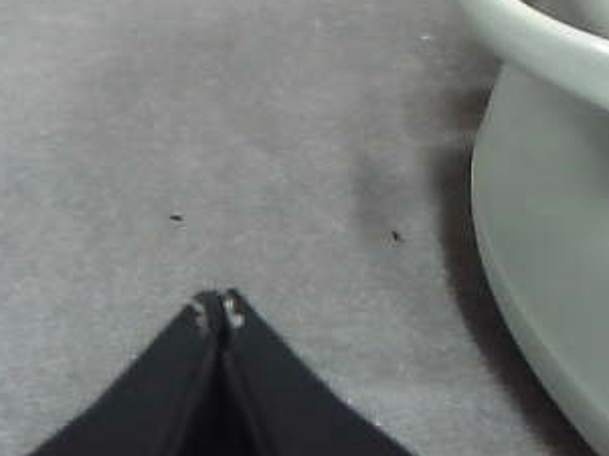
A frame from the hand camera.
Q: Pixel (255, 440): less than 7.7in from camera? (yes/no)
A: Yes
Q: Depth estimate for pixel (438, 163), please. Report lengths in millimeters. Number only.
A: 344
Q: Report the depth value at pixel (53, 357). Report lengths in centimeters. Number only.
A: 25.6
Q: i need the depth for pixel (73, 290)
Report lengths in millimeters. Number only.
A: 275
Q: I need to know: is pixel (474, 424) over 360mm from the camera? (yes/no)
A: No
